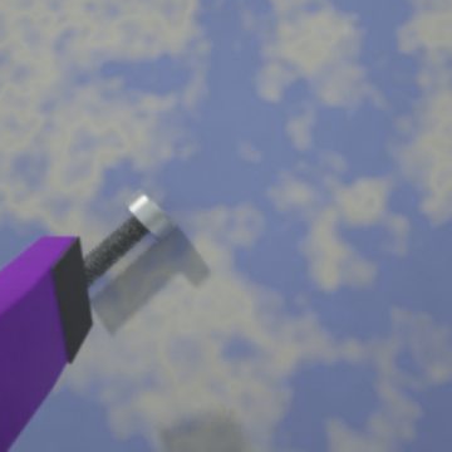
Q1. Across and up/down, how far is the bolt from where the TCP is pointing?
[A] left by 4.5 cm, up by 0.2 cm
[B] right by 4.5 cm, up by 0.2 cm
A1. A

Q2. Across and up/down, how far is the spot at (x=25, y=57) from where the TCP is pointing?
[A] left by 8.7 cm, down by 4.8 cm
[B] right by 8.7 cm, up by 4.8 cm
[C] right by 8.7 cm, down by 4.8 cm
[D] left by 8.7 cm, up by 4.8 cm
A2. D

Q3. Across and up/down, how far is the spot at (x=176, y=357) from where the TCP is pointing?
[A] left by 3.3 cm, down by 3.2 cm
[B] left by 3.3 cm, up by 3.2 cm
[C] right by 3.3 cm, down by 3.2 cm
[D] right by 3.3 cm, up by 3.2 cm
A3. A

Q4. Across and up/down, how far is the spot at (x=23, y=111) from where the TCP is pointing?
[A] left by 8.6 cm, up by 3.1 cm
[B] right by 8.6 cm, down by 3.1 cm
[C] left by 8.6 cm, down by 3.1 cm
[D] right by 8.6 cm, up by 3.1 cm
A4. A

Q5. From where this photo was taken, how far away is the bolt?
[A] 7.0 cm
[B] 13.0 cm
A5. B

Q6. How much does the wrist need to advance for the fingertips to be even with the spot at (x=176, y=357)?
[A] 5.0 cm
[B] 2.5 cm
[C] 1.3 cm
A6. C

